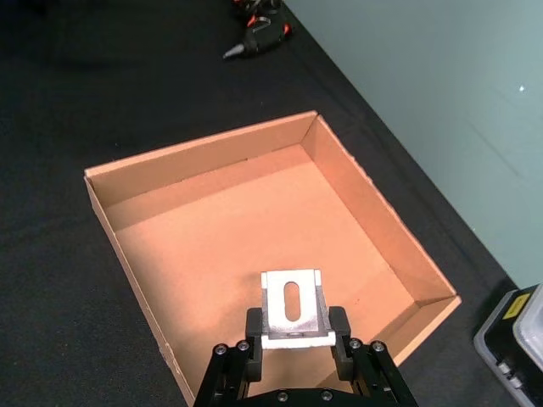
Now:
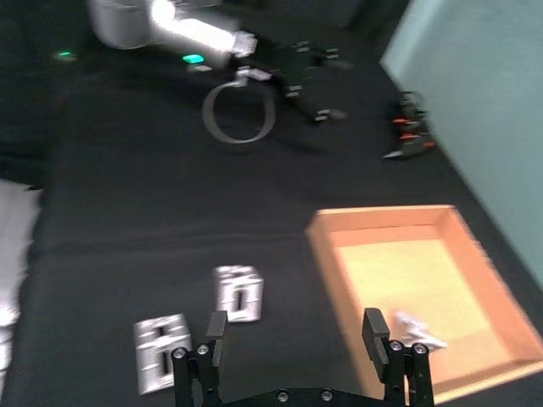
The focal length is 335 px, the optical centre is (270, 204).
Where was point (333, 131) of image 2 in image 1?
[138, 29]
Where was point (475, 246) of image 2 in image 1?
[356, 162]
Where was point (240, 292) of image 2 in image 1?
out of view
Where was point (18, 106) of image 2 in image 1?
out of view
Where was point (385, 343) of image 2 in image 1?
on the gripper
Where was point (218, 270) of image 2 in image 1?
out of view
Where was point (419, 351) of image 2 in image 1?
on the gripper
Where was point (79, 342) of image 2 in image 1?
out of view
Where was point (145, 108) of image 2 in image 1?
out of view
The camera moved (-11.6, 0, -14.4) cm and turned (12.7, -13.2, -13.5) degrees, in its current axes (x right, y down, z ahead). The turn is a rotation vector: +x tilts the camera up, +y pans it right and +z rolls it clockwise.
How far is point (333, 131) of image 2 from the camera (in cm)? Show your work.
In image 1: (138, 29)
Lens distortion: small
With the camera's turn undone = (138, 29) rotated by (-12.7, 13.2, 13.5) degrees = (258, 107)
Disparity in x = 258 − 333 = -75 px
Pixels from centre = 258 − 270 = -12 px
Depth = (focal length × move right − pixels from centre × move ahead) / disparity = (335 × (-11.6) − (-12) × (-14.4)) / (-75) = (-3886 − 172.8) / (-75) = -4058.8 / (-75) = 54.1 cm
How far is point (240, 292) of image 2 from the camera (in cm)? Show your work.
In image 1: out of view, so can't triangulate
Depth ≈ 30.1 cm
